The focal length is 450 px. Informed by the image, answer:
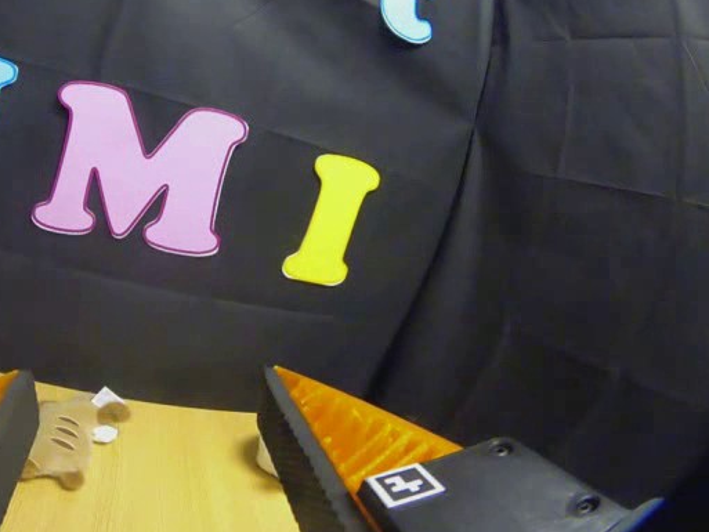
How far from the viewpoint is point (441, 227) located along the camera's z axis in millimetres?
1142

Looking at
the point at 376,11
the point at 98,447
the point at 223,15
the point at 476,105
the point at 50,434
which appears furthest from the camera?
the point at 476,105

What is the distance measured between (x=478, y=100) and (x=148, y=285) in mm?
948

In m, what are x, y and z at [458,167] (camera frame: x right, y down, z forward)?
(0.276, -0.262, 1.115)

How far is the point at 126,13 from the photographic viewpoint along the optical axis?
2.007ft

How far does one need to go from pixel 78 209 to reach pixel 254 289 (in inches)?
15.28

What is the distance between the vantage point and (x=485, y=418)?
1.110 meters

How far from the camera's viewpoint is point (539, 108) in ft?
3.350

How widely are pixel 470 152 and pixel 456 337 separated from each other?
0.535m

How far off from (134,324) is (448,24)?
3.474 feet

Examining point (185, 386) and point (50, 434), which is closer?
point (50, 434)

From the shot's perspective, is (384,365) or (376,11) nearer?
(376,11)

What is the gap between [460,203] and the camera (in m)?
1.135

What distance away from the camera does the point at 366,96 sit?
906mm

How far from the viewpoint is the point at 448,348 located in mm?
1195

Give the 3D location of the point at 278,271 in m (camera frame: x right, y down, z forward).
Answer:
(-0.152, 0.012, 0.908)

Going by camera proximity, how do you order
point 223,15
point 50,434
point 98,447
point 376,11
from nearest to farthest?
point 50,434 → point 98,447 → point 223,15 → point 376,11

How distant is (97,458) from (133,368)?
298 millimetres

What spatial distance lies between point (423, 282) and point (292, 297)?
0.387 m

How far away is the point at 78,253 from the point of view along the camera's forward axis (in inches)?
27.06

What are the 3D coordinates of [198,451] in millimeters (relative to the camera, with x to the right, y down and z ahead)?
(-212, 346, 644)

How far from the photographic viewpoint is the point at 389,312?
3.720ft

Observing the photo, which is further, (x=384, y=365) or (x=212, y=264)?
(x=384, y=365)
